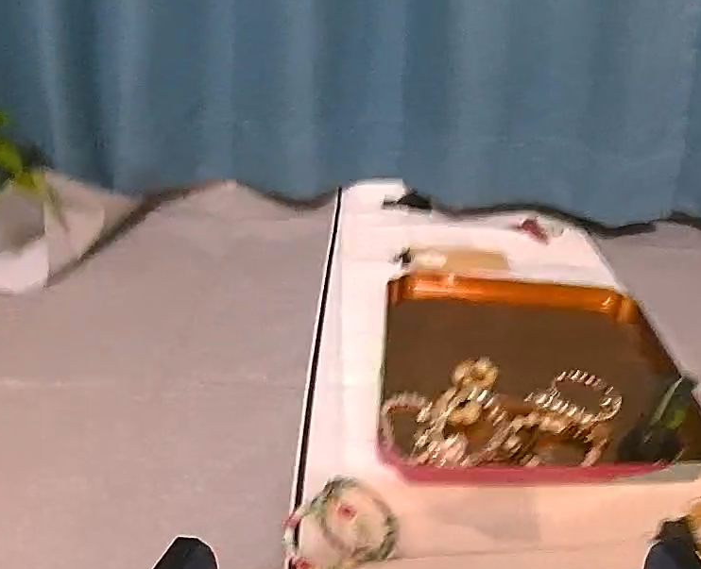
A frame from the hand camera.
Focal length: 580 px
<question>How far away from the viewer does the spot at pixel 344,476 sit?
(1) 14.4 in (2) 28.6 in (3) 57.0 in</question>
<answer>(1)</answer>
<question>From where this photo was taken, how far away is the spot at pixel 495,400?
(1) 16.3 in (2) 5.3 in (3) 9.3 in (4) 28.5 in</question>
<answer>(1)</answer>
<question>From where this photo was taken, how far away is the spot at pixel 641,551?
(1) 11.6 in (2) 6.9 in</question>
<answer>(1)</answer>
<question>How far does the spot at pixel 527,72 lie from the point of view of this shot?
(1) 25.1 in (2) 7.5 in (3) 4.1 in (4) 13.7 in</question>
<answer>(1)</answer>
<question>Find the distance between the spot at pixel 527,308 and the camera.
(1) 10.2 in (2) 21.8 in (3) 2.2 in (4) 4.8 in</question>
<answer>(2)</answer>
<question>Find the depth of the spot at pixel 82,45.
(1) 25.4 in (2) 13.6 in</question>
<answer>(1)</answer>
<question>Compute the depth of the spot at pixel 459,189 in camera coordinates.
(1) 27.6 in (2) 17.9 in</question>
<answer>(1)</answer>
